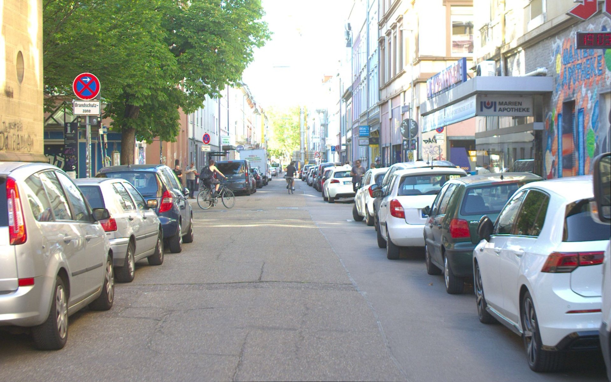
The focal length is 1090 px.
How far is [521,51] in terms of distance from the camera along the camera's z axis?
2710 cm

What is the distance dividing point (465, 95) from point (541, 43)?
2.25m

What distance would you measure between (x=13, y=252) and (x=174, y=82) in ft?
101

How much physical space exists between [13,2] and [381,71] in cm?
4906

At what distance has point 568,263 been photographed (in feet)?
25.5

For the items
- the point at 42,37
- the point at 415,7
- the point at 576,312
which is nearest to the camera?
the point at 576,312

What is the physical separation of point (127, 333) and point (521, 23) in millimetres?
19335

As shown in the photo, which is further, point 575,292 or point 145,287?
point 145,287

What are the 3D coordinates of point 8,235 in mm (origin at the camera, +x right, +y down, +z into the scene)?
(-2299, 372, 8506)

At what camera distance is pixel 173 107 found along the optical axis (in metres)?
46.1

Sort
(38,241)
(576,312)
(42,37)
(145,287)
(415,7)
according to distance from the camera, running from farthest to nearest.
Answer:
1. (415,7)
2. (42,37)
3. (145,287)
4. (38,241)
5. (576,312)

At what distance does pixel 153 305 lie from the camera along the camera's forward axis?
1206 centimetres

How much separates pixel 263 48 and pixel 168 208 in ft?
80.2

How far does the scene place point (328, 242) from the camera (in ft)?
70.2

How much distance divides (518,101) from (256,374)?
17268 mm

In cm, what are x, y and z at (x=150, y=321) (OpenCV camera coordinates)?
(-149, 130, 1067)

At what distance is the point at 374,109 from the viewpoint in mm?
77117

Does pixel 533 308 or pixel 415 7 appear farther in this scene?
pixel 415 7

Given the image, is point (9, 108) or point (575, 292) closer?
point (575, 292)

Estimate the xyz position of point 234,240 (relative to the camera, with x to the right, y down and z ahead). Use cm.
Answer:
(-138, 106, 2170)

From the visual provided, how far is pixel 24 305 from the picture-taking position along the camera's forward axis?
27.6 feet

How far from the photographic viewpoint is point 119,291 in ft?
38.6

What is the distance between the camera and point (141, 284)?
14179 mm
